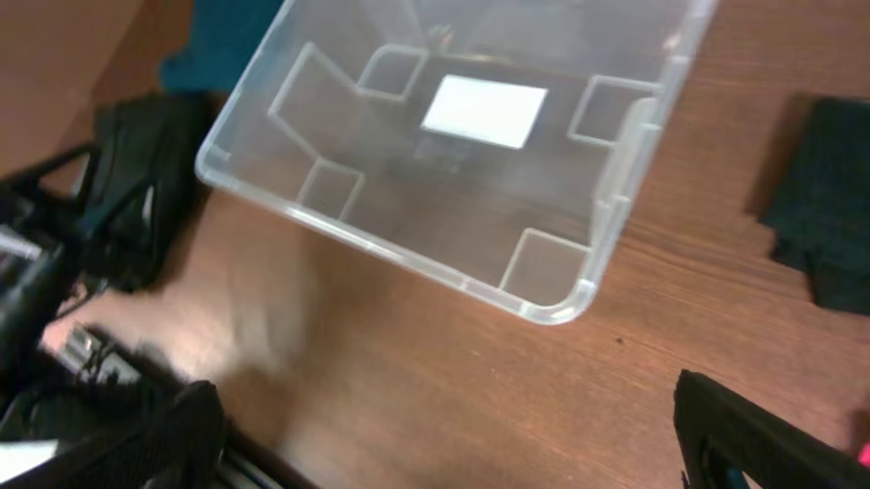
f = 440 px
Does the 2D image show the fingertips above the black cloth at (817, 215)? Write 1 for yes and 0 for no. 0
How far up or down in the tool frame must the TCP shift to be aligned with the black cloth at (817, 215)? down by 4.0cm
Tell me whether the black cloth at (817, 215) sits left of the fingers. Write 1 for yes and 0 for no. 0
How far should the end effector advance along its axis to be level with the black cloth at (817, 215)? 22.2cm
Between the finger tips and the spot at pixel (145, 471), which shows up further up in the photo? the finger tips
